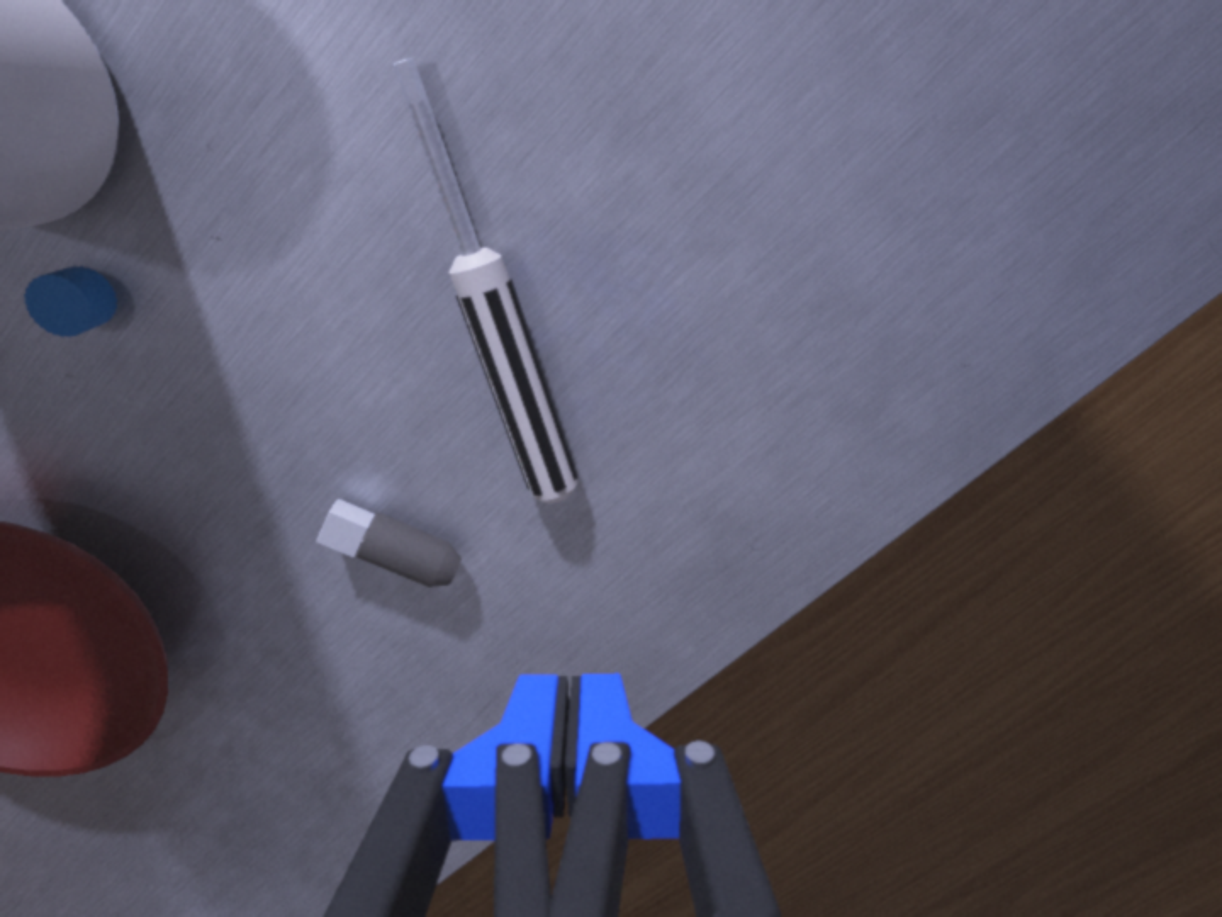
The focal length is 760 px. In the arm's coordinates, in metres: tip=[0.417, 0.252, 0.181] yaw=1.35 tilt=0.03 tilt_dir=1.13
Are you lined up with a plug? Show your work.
Plug: pixel (389, 544)
Where the gripper would land: (578, 459)
Offset right in the image ≈ -0.061 m
Offset up in the image ≈ -0.021 m
Image right, in the arm's axes = (cos(yaw), sin(yaw)) = (cos(1.35), sin(1.35)) = (0.219, 0.976)
Image up, in the arm's axes = (-sin(yaw), cos(yaw)) = (-0.976, 0.219)
Move = offset right × image right + offset up × image up = -0.061 × (0.219, 0.976) + (-0.021) × (-0.976, 0.219) = (0.007, -0.064) m
Goal = tip + move = (0.417, 0.252) + (0.007, -0.064) = (0.424, 0.188) m
Distance to move = √(0.007² + (-0.064)²) = 0.064 m
Lined up (within 0.02 m)? 0.064 ≥ 0.02, so no
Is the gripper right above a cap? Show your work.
Cap: pixel (70, 301)
Where the gripper would land: (578, 459)
Offset right in the image ≈ -0.139 m
Offset up in the image ≈ 0.059 m
Image right, in the arm's axes = (cos(yaw), sin(yaw)) = (cos(1.35), sin(1.35)) = (0.219, 0.976)
Image up, in the arm's axes = (-sin(yaw), cos(yaw)) = (-0.976, 0.219)
Move = offset right × image right + offset up × image up = -0.139 × (0.219, 0.976) + 0.059 × (-0.976, 0.219) = (-0.088, -0.123) m
Goal = tip + move = (0.417, 0.252) + (-0.088, -0.123) = (0.329, 0.129) m
Distance to move = √((-0.088)² + (-0.123)²) = 0.151 m
Lined up (within 0.02 m)? 0.151 ≥ 0.02, so no
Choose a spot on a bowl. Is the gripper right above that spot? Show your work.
Bowl: pixel (72, 659)
Where the gripper would land: (578, 459)
Offset right in the image ≈ -0.184 m
Offset up in the image ≈ -0.071 m
Image right, in the arm's axes = (cos(yaw), sin(yaw)) = (cos(1.35), sin(1.35)) = (0.219, 0.976)
Image up, in the arm's axes = (-sin(yaw), cos(yaw)) = (-0.976, 0.219)
Move = offset right × image right + offset up × image up = -0.184 × (0.219, 0.976) + (-0.071) × (-0.976, 0.219) = (0.029, -0.195) m
Goal = tip + move = (0.417, 0.252) + (0.029, -0.195) = (0.446, 0.057) m
Distance to move = √(0.029² + (-0.195)²) = 0.197 m
Lined up (within 0.02 m)? 0.197 ≥ 0.02, so no
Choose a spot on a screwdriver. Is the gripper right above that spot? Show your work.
Screwdriver: pixel (496, 323)
Where the gripper would land: (578, 459)
Offset right in the image ≈ -0.020 m
Offset up in the image ≈ 0.050 m
Image right, in the arm's axes = (cos(yaw), sin(yaw)) = (cos(1.35), sin(1.35)) = (0.219, 0.976)
Image up, in the arm's axes = (-sin(yaw), cos(yaw)) = (-0.976, 0.219)
Move = offset right × image right + offset up × image up = -0.020 × (0.219, 0.976) + 0.050 × (-0.976, 0.219) = (-0.053, -0.009) m
Goal = tip + move = (0.417, 0.252) + (-0.053, -0.009) = (0.364, 0.243) m
Distance to move = √((-0.053)² + (-0.009)²) = 0.054 m
Lined up (within 0.02 m)? 0.054 ≥ 0.02, so no
